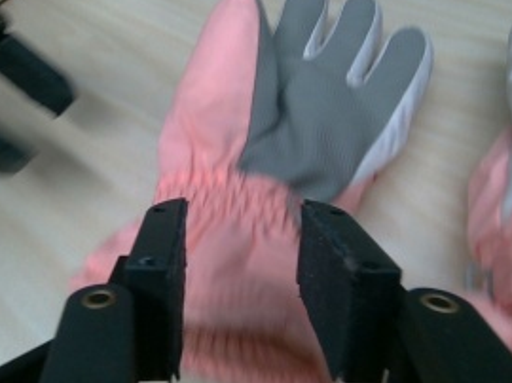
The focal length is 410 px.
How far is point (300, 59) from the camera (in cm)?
20.3
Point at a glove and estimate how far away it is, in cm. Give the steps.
Pixel: (291, 114)
Edge pixels: (160, 148), (354, 208)
Apparent size = √((354 - 160)² + (208 - 148)²) = 203 px
Actual size ≈ 8.6 cm
Depth = focal length × actual size / apparent size = 410 × 8.6 / 203 = 17.4 cm
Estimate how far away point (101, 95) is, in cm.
25.0
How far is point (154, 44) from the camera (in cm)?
26.7
